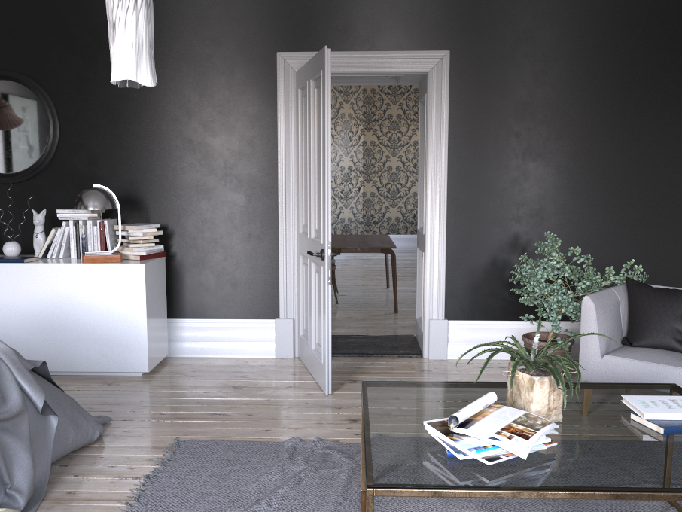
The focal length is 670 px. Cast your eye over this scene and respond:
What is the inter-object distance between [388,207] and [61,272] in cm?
1016

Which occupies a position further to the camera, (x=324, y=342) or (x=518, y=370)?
(x=324, y=342)

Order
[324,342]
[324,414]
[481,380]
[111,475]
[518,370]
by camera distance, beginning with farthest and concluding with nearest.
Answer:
[481,380], [324,342], [324,414], [111,475], [518,370]

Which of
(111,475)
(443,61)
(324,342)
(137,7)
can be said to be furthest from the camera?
(443,61)

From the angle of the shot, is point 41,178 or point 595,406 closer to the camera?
point 595,406

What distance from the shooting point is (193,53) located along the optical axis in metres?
5.44

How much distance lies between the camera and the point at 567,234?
18.2 ft

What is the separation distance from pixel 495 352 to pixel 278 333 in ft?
10.7

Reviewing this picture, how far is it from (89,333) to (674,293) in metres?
4.09

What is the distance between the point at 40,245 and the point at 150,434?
220 cm

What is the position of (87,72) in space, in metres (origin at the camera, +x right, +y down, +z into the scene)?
(-2.09, -1.51, 5.47)

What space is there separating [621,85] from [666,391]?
10.6 feet

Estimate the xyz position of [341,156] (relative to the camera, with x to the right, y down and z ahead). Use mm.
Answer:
(6, -2095, 14158)

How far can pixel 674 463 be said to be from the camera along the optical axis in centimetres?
222

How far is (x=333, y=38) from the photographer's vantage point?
5409 millimetres

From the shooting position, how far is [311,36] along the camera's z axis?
5.41 meters

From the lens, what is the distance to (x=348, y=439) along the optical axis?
3.89 meters

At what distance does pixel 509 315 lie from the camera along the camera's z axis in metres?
5.63

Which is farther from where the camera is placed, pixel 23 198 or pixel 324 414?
pixel 23 198

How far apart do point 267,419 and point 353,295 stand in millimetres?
4646

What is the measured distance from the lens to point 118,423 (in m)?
4.12

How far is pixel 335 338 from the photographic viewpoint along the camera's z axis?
6.27 m

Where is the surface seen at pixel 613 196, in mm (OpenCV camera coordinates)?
(2225, -483, 5509)
